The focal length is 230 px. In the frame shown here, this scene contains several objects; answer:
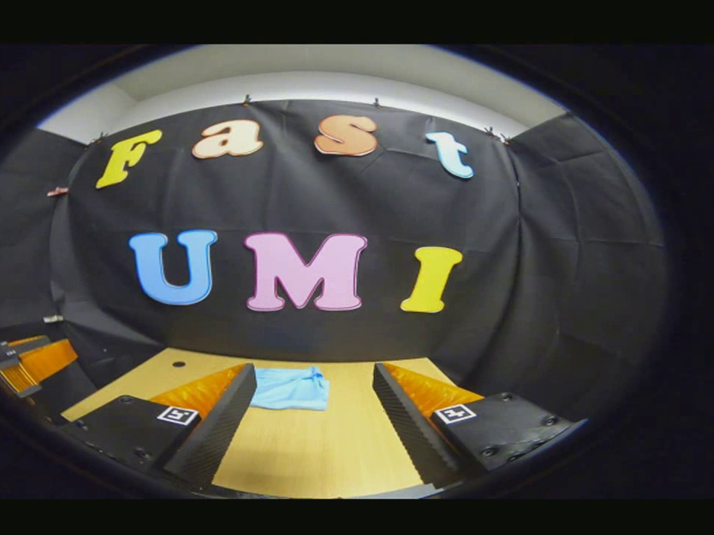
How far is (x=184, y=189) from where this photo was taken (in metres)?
0.551

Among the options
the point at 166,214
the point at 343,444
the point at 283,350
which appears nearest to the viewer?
the point at 343,444

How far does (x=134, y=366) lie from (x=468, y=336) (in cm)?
151.1

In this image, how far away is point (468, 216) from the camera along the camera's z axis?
0.731 m

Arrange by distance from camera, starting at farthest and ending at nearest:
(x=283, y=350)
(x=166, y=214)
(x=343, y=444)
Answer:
1. (x=283, y=350)
2. (x=166, y=214)
3. (x=343, y=444)

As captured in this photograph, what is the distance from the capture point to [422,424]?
67mm

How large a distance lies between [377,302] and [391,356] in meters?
0.298

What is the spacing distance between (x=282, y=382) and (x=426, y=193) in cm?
88.6

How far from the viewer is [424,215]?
700 mm

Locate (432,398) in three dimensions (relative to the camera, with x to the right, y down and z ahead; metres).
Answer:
(0.043, 0.073, 0.090)

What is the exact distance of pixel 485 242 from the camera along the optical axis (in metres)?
0.769

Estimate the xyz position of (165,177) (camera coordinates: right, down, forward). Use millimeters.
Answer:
(-642, -400, 499)

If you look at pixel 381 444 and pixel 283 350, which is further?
pixel 283 350

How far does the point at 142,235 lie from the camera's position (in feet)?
1.637

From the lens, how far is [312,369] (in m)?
0.757

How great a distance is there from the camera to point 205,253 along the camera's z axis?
0.603 m

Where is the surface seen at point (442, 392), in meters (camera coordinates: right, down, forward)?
(0.050, 0.073, 0.095)

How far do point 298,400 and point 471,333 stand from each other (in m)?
0.771

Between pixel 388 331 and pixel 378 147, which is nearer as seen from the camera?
pixel 378 147

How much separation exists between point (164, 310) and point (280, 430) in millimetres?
662

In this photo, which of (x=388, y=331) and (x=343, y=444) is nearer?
(x=343, y=444)

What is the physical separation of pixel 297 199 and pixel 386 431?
2.628 feet

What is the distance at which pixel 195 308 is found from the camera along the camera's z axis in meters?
0.641
